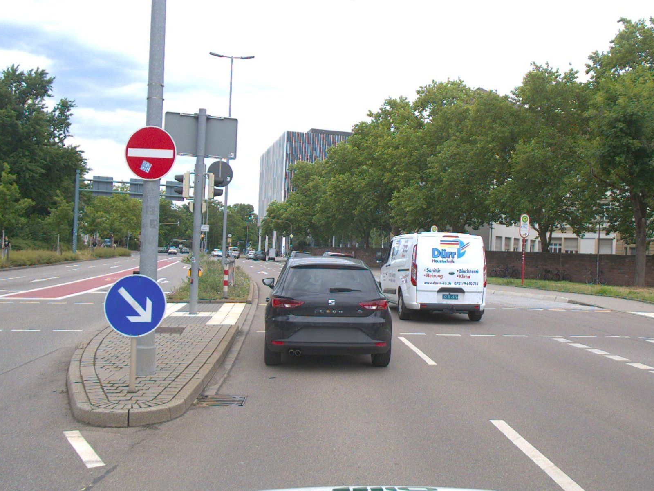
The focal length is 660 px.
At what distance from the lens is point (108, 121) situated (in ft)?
24.4

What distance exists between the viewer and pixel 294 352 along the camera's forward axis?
7.91 meters

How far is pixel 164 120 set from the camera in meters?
15.5

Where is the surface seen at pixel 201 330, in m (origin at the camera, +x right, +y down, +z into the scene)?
(-2.28, 1.48, 12.15)

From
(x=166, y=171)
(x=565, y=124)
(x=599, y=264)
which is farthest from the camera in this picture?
(x=565, y=124)

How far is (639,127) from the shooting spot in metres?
28.7

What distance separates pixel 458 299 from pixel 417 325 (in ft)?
3.73

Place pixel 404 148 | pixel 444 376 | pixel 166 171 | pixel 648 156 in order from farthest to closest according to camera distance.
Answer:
pixel 404 148 → pixel 648 156 → pixel 444 376 → pixel 166 171

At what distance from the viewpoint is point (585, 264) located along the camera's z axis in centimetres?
5199

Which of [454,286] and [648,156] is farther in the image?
[648,156]

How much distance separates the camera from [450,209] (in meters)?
65.9

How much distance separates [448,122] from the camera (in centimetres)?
6216

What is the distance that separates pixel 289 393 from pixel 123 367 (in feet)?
7.58

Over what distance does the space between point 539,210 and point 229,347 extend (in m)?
46.6

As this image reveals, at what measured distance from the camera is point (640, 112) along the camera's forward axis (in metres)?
27.8

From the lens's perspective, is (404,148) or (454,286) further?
(404,148)

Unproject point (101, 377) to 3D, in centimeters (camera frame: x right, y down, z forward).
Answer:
(-257, 143, 763)

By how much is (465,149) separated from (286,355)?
5034cm

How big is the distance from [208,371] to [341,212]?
65808 millimetres

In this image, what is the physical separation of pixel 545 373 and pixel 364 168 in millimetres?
60817

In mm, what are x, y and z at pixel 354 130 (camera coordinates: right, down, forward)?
(3278, -13111, 79120)

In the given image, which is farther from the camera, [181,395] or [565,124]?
[565,124]

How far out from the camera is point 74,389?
702 centimetres
